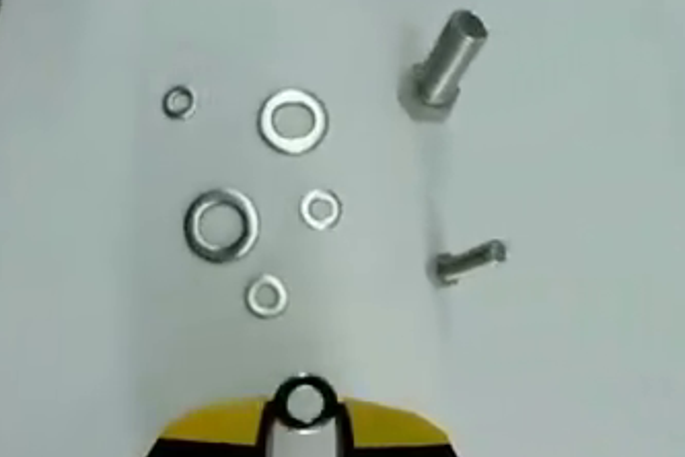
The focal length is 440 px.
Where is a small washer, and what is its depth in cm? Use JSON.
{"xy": [286, 99], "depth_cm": 21.9}
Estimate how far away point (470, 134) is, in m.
0.22
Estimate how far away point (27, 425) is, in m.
0.17
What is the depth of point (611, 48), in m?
0.24
